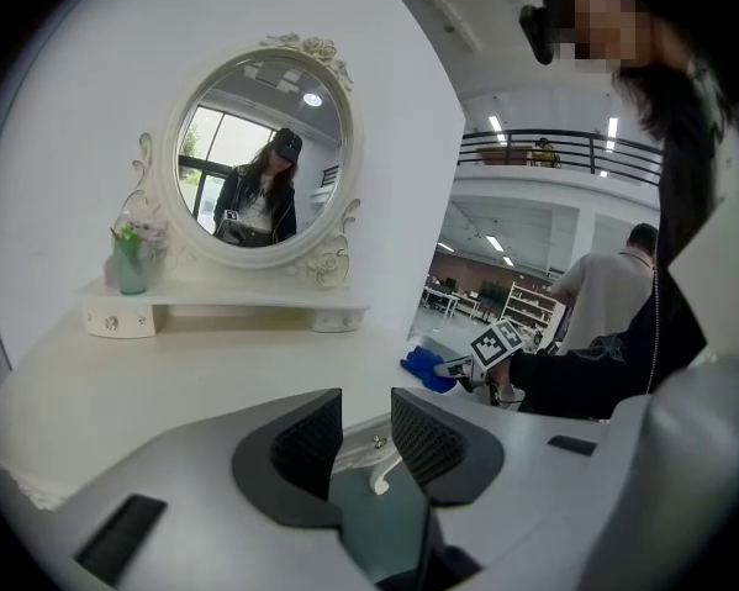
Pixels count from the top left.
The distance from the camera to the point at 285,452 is 0.058m.
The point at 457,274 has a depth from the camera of 5.204m.
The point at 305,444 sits 0.071m from the camera.
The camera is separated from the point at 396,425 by 0.100m.
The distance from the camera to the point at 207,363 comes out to 0.266m.
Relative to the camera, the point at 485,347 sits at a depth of 0.302m.
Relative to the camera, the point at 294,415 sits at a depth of 0.073m.
